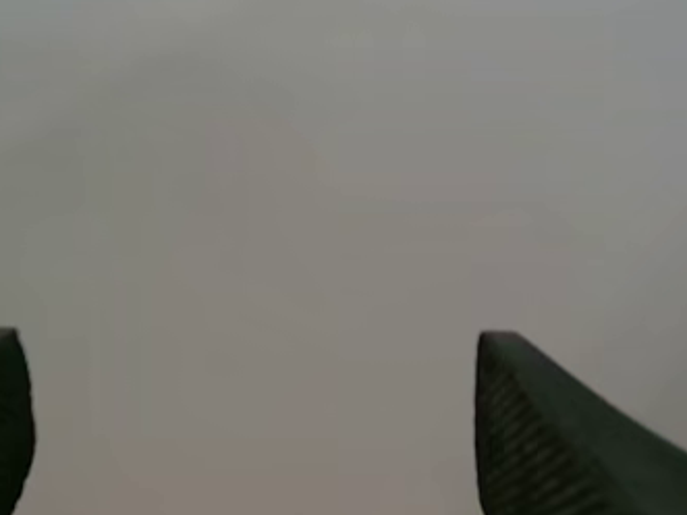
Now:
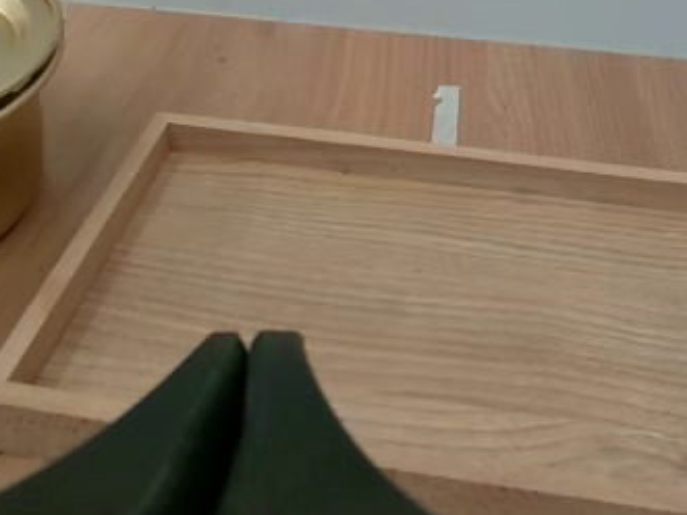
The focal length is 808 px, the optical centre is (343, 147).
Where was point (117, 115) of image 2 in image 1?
out of view
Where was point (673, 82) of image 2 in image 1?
out of view
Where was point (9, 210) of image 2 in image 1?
out of view
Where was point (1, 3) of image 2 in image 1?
out of view
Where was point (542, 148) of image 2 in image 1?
out of view
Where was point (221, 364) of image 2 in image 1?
on the gripper
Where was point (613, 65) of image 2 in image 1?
out of view
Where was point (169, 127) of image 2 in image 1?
out of view
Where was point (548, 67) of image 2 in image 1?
out of view
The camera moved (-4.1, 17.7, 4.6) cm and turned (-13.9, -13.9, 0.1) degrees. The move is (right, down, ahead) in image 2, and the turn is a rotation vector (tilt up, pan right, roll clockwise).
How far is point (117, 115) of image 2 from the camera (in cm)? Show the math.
Same point in image 1: out of view, so can't triangulate
Depth ≈ 40.6 cm
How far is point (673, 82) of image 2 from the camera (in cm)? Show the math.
Same point in image 1: out of view, so can't triangulate
Depth ≈ 44.9 cm
